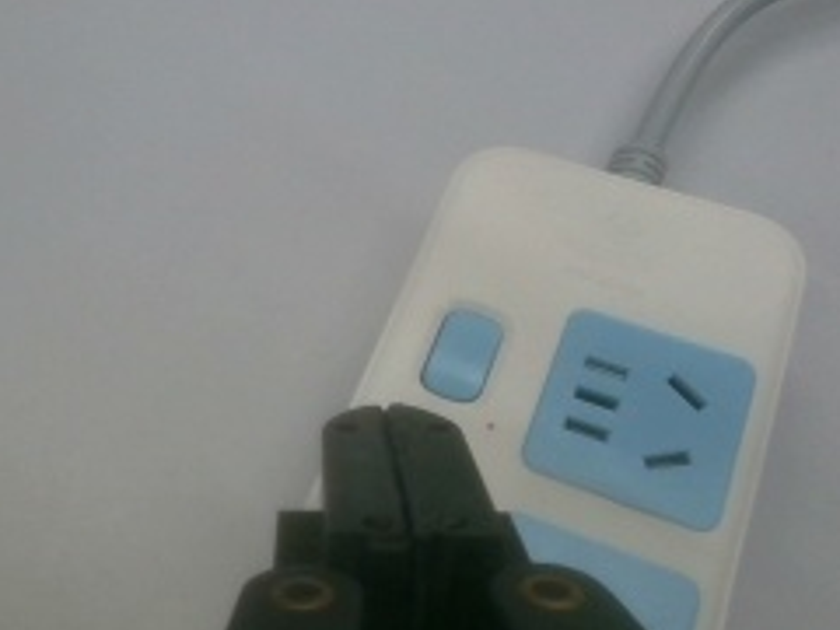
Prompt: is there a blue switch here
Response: Yep.

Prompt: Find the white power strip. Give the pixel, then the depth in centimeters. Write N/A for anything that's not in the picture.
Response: [610, 348], 14 centimeters

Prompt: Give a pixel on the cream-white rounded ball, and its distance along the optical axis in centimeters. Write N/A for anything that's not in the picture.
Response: N/A

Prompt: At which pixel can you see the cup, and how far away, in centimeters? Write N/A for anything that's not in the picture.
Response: N/A

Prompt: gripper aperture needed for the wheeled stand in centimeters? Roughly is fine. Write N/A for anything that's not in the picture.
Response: N/A

